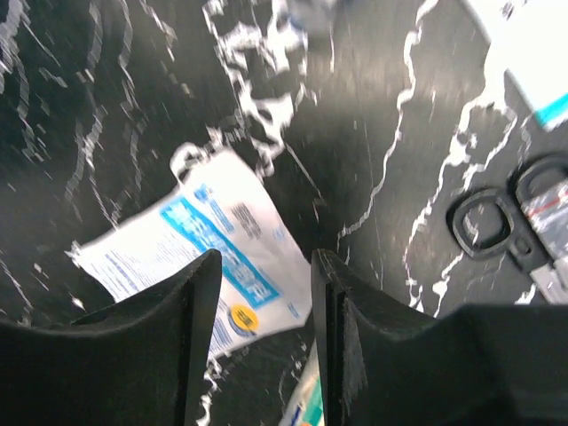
> So how much further back is pixel <109, 209> than pixel <363, 396>, then, in millimeters? Number only.
133
> Depth reading at pixel <237, 277>, in millimeters? Number only.
179
> What's the distance to pixel <371, 381> from the camera position, in millimeters? Number only.
63
> Pixel <63, 232> — depth, in millimeters? Number only.
212
> At what distance from the camera does pixel <26, 286> appear, in millimeters? Number only.
228
> distance camera pixel <170, 411>
(in millimeters) Number only.
82
> Kindly provide the distance between pixel <237, 277> and pixel <170, 411>. (in millimeters) Number only.
98
